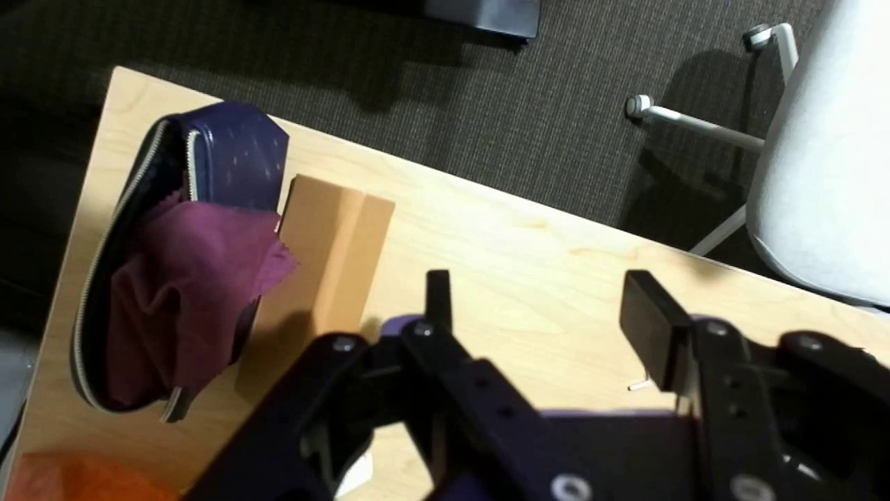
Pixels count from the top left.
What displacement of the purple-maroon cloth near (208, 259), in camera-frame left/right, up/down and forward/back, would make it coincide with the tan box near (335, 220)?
Right 0.040m, up 0.023m, forward 0.081m.
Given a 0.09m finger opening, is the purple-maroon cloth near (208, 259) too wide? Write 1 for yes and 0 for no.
0
